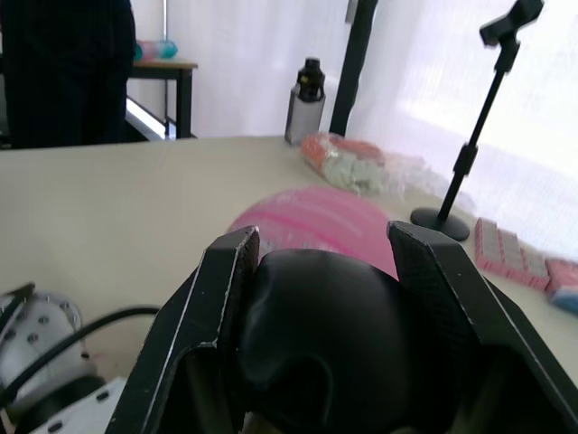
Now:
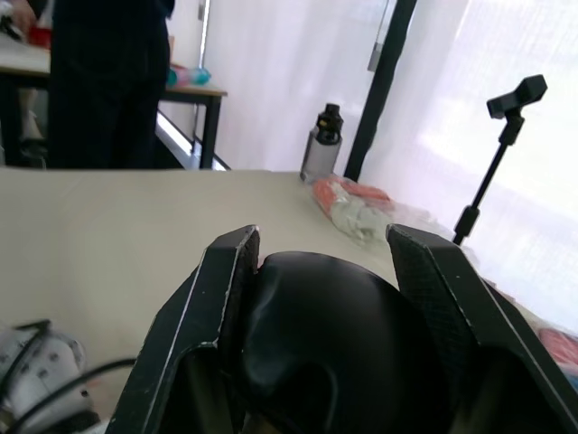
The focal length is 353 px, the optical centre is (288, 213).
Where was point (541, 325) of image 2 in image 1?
[546, 255]
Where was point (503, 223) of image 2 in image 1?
[496, 165]
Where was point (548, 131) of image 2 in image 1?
[537, 64]
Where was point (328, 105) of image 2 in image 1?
[307, 60]
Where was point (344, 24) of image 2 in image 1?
out of view
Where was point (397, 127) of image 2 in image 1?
[380, 79]
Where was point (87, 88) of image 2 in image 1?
[45, 64]
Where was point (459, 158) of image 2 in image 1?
[446, 104]
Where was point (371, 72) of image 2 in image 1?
[348, 25]
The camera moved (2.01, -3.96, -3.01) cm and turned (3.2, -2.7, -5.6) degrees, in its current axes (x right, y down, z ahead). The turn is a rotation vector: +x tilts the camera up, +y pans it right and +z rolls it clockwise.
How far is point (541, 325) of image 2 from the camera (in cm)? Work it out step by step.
Match in image 1: (546, 255)
Lens distortion: small
Without the rotation = (546, 255) rotated by (-3.2, 2.7, 5.6) degrees = (569, 304)
Disparity in x = 569 - 541 = 28 px
Pixels from centre = 569 - 288 = 281 px
Depth = (focal length · move right - pixels from centre · move ahead) / disparity = (353 · 2.01 - 281 · (-3.01)) / 28 = (709.53 - (-845.81)) / 28 = 1555.34 / 28 = 55.5 cm
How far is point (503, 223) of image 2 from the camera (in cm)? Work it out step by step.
Match in image 1: (496, 165)
Lens distortion: small
Without the rotation = (496, 165) rotated by (-3.2, 2.7, 5.6) degrees = (521, 206)
Disparity in x = 521 - 503 = 18 px
Pixels from centre = 521 - 288 = 233 px
Depth = (focal length · move right - pixels from centre · move ahead) / disparity = (353 · 2.01 - 233 · (-3.01)) / 18 = (709.53 - (-701.33)) / 18 = 1410.86 / 18 = 78.4 cm
